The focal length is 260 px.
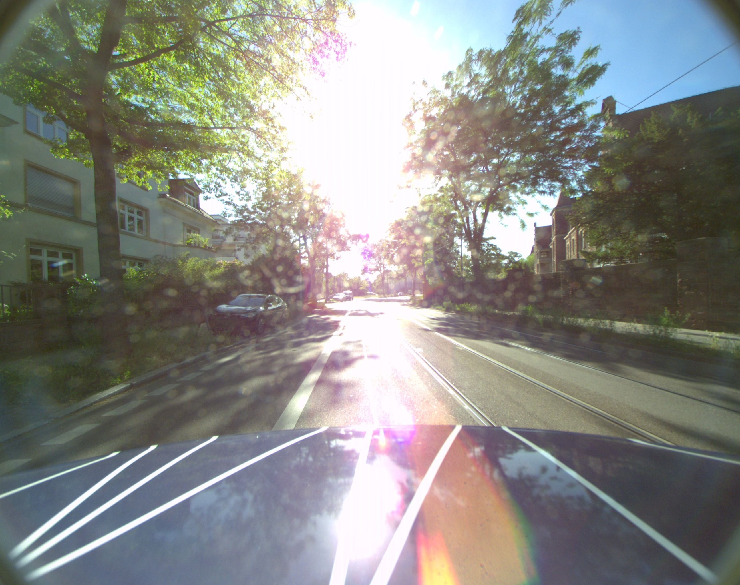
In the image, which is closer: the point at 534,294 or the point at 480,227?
the point at 480,227

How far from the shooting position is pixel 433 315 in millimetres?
17765

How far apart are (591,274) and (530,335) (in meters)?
5.01

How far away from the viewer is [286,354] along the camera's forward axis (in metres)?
7.51

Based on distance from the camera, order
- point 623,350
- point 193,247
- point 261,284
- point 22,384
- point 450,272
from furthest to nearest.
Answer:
1. point 450,272
2. point 261,284
3. point 193,247
4. point 623,350
5. point 22,384

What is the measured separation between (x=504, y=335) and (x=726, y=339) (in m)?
5.46

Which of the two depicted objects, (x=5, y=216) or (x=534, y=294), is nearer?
(x=5, y=216)

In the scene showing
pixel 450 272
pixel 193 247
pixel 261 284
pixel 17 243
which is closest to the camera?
pixel 17 243

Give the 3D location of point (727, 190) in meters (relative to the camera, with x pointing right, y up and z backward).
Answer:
(14.40, 4.21, -10.50)

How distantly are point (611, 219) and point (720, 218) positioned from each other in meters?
3.65

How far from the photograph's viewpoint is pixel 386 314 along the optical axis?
1858 centimetres

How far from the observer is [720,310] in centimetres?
747

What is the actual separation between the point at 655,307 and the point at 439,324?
770cm

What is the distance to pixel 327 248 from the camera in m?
40.2

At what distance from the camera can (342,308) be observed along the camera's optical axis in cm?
2687

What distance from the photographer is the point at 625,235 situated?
16.0 metres

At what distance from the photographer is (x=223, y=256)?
39.8m

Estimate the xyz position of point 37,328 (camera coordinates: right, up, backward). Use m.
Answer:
(-8.50, -0.84, -6.61)

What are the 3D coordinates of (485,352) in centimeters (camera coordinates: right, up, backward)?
(306, -152, -698)

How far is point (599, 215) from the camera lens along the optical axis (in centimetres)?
1493

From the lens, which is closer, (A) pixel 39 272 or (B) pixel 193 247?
(A) pixel 39 272

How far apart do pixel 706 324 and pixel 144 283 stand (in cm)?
1937

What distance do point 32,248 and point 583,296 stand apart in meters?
23.9
